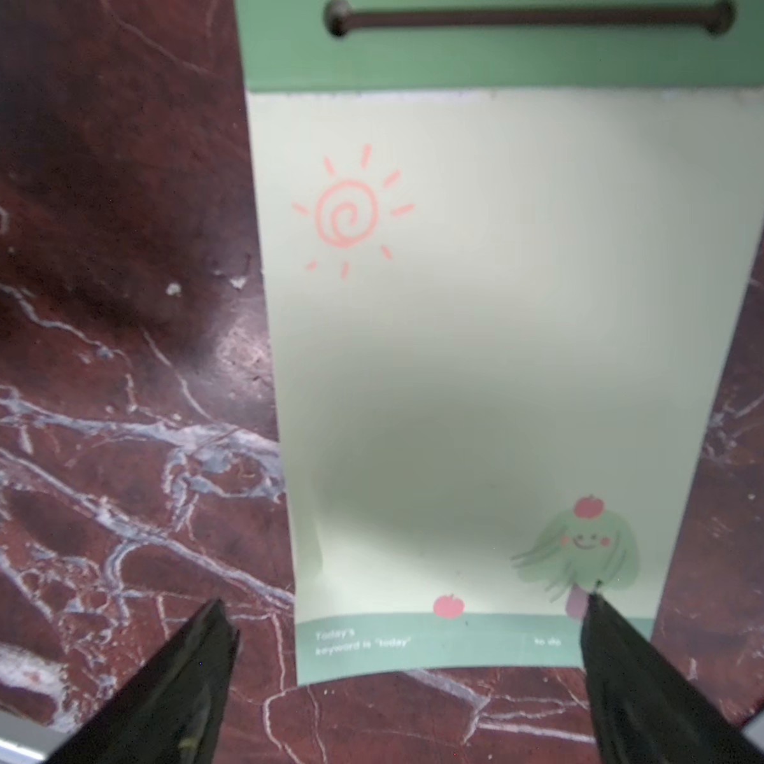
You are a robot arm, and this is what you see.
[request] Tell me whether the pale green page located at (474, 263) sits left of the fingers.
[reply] no
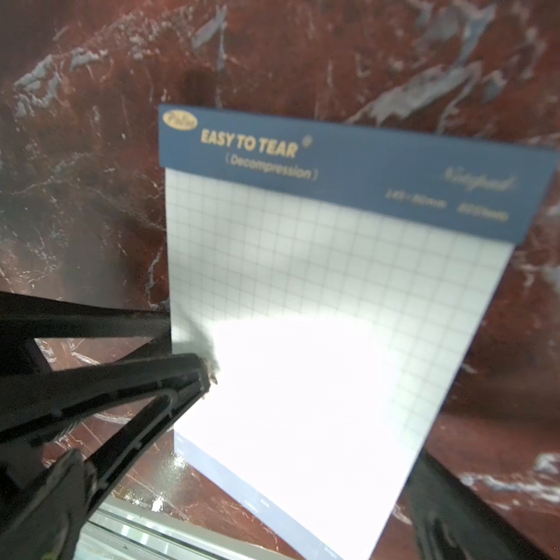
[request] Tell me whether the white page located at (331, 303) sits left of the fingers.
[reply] no
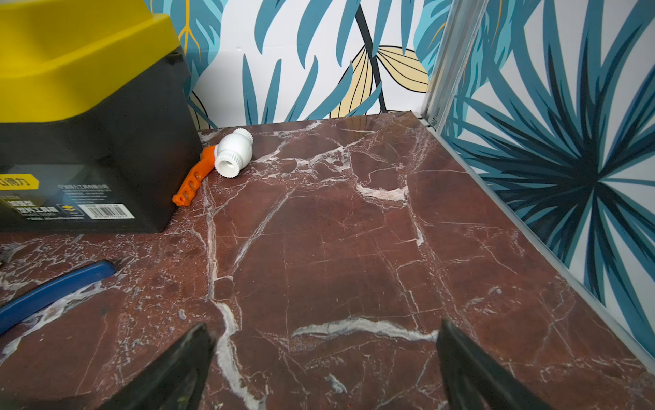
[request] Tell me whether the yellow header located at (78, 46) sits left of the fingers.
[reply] yes
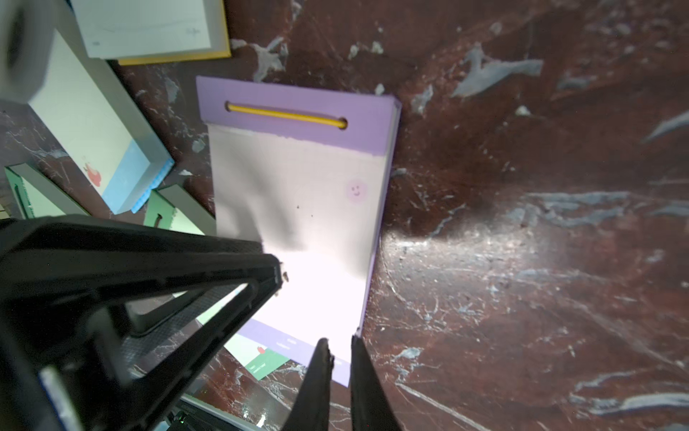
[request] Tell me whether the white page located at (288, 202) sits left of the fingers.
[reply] yes
